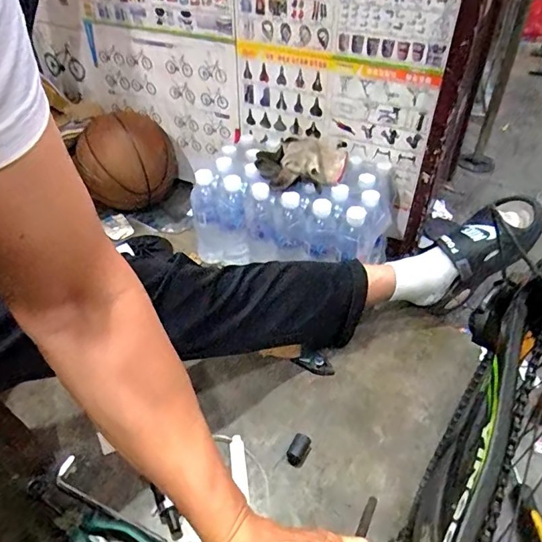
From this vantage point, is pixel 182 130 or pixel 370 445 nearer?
pixel 370 445

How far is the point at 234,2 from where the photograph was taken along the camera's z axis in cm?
86.8

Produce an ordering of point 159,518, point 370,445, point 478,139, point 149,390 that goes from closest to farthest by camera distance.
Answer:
point 149,390
point 159,518
point 370,445
point 478,139

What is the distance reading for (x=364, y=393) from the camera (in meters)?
0.776

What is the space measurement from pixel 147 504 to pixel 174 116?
0.859m

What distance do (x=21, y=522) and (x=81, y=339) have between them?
447 millimetres

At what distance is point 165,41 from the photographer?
3.268ft

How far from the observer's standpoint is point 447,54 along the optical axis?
74.4cm

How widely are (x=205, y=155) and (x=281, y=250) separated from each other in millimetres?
411

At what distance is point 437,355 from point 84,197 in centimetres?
69.3

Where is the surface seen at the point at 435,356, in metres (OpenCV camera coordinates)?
(0.297, 0.155, 0.818)

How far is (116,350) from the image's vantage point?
1.145 feet

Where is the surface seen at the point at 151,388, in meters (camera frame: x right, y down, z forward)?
(-0.094, 0.093, 0.356)

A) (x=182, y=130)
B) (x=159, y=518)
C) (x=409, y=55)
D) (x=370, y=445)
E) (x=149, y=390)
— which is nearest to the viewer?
(x=149, y=390)

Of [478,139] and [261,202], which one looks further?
[478,139]

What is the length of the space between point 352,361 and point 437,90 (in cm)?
50.1

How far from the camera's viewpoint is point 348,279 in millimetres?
797

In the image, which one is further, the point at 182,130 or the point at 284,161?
the point at 182,130

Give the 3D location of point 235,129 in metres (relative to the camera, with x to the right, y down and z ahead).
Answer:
(-0.083, -0.330, 1.057)

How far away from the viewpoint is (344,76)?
2.836 feet

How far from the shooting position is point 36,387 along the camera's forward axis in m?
0.761

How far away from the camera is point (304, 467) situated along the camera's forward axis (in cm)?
67.8

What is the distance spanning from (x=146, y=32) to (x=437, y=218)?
0.808 metres
